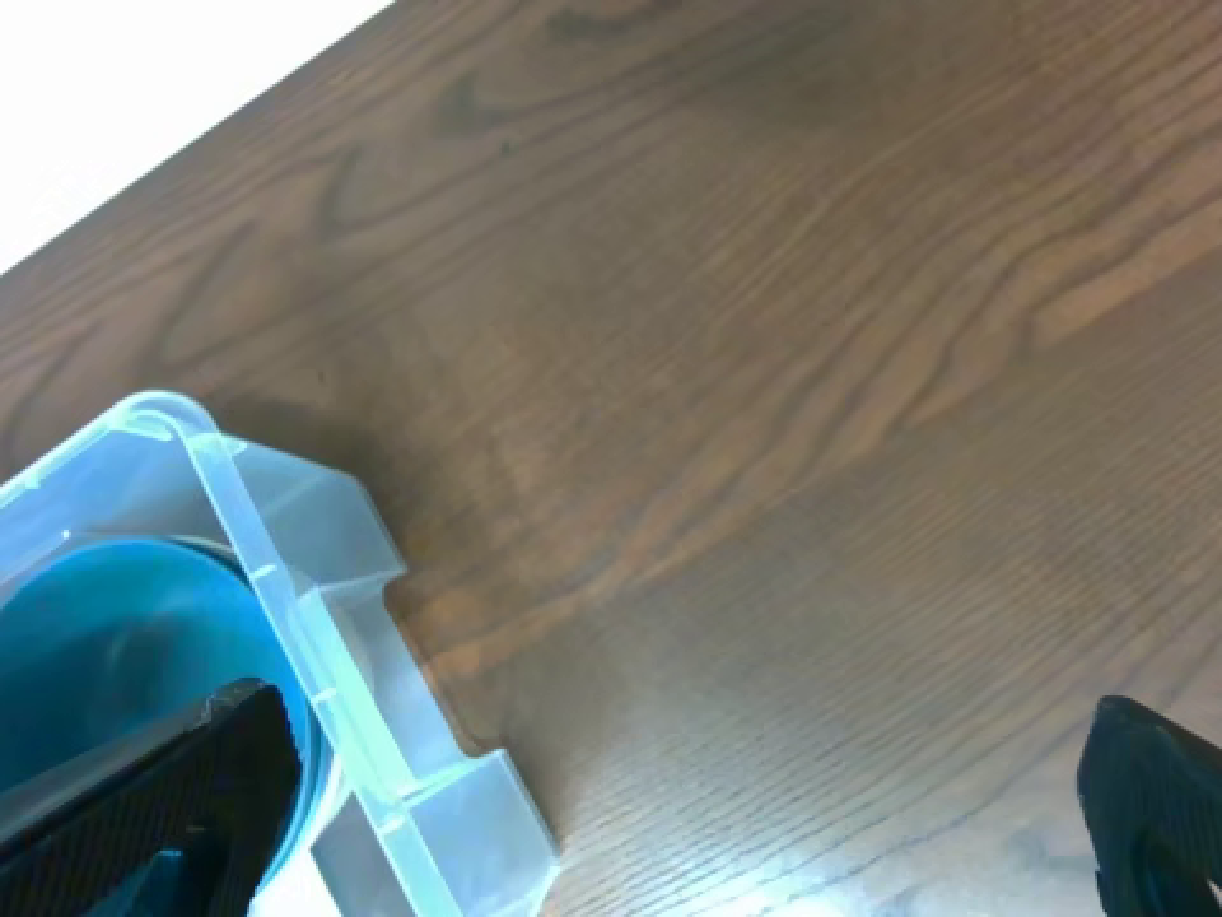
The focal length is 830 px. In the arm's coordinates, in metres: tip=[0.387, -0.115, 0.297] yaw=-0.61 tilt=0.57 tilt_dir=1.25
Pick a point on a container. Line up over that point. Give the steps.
Container: at (436, 841)
Where the gripper would land: (790, 604)
Offset right in the picture ≈ -0.125 m
Offset up in the picture ≈ -0.084 m
Picture right, in the arm's axes = (cos(yaw), sin(yaw)) = (cos(-0.61), sin(-0.61)) = (0.820, -0.573)
Picture up, in the arm's axes = (-sin(yaw), cos(yaw)) = (0.573, 0.820)
Move = offset right × picture right + offset up × picture up = -0.125 × (0.820, -0.573) + (-0.084) × (0.573, 0.820) = (-0.151, 0.003) m
Target = tip + move = (0.387, -0.115) + (-0.151, 0.003) = (0.236, -0.112) m
Length of the move = √((-0.151)² + 0.003²) = 0.151 m
Lined up before moving (within 0.02 m)? 0.151 ≥ 0.02, so no
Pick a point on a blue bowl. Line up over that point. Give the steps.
Blue bowl: at (131, 627)
Where the gripper would land: (790, 604)
Offset right in the picture ≈ -0.300 m
Offset up in the picture ≈ -0.014 m
Picture right, in the arm's axes = (cos(yaw), sin(yaw)) = (cos(-0.61), sin(-0.61)) = (0.820, -0.573)
Picture up, in the arm's axes = (-sin(yaw), cos(yaw)) = (0.573, 0.820)
Move = offset right × picture right + offset up × picture up = -0.300 × (0.820, -0.573) + (-0.014) × (0.573, 0.820) = (-0.254, 0.160) m
Target = tip + move = (0.387, -0.115) + (-0.254, 0.160) = (0.133, 0.045) m
Length of the move = √((-0.254)² + 0.160²) = 0.300 m
Lined up before moving (within 0.02 m)? 0.300 ≥ 0.02, so no
